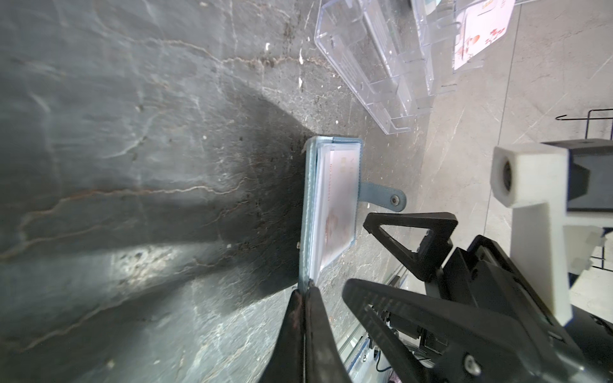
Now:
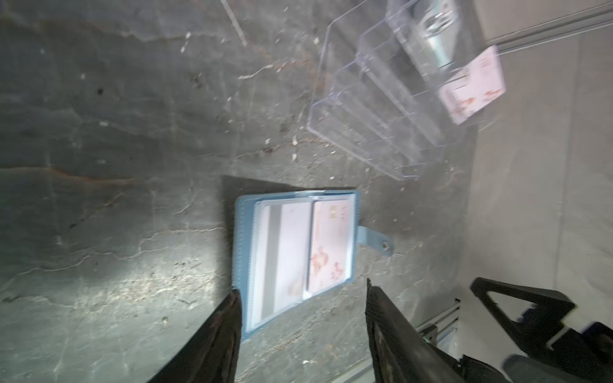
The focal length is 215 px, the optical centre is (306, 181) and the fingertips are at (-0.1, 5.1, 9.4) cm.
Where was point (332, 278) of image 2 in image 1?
[340, 244]
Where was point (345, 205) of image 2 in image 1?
[353, 157]
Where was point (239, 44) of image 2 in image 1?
out of view
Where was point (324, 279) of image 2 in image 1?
[334, 246]
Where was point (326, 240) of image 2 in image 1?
[337, 199]
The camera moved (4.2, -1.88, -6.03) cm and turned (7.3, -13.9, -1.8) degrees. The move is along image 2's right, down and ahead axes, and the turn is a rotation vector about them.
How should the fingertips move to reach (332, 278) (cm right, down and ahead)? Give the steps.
In image 1: (340, 244)
Lens distortion: small
With the camera's turn undone = (340, 244) rotated by (-7.3, 13.9, 1.8) degrees = (397, 283)
Shift in x = 397 - 332 = 65 px
Pixels from centre = 397 - 306 = 91 px
Depth = (focal length · move right - pixels from centre · move ahead) / shift = (215 · 4.2 - 91 · (-6.03)) / 65 = (903 - (-548.73)) / 65 = 1451.73 / 65 = 22.3 cm
Right of the camera ≈ 2.8 cm
Down from the camera ≈ 9.4 cm
From the fingertips = (right, down, depth) - fingertips = (2.8, 9.4, 22.3) - (-0.1, 5.1, 9.4) = (2.9, 4.3, 12.9) cm
Would the fingertips close on that exact spot? no
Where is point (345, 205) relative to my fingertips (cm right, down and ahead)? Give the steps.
In image 1: (353, 157)
Lens distortion: small
With the camera's turn undone = (353, 157) rotated by (-7.3, 13.9, 1.8) degrees = (412, 186)
Shift in x = 412 - 345 = 67 px
Pixels from centre = 412 - 306 = 106 px
Depth = (focal length · move right - pixels from centre · move ahead) / shift = (215 · 4.2 - 106 · (-6.03)) / 67 = (903 - (-639.18)) / 67 = 1542.18 / 67 = 23.0 cm
Right of the camera ≈ 4.2 cm
Down from the camera ≈ 2.4 cm
From the fingertips = (right, down, depth) - fingertips = (4.2, 2.4, 23.0) - (-0.1, 5.1, 9.4) = (4.3, -2.7, 13.6) cm
Would the fingertips close on that exact spot? no
